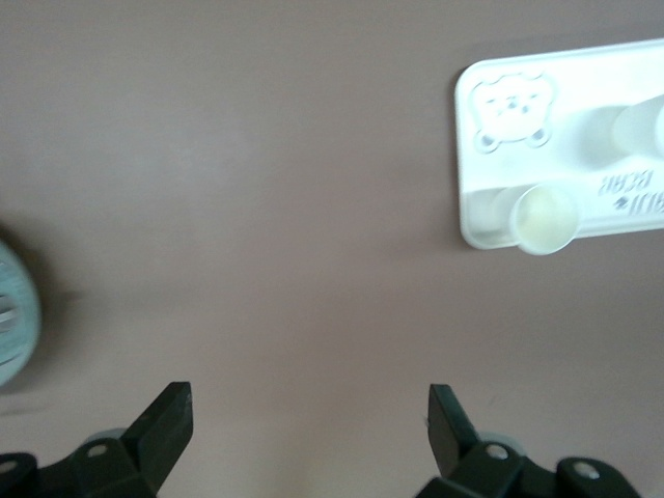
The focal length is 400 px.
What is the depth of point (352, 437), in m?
0.580
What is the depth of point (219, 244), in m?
0.512
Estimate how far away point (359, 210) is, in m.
0.505
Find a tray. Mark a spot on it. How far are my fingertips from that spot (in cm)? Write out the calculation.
Where the fingertips would meet: pixel (310, 405), depth ≈ 16.4 cm
Tray: pixel (581, 63), depth ≈ 46.7 cm
Forward = object depth − fingertip depth = 46.7 − 16.4 = 30.3 cm
Right of the fingertips ≈ 29.9 cm
Down from the fingertips ≈ -28.4 cm
Distance = √(forward² + right² + down²) = √(30.3² + 29.9² + (-28.4)²) = 51.2 cm
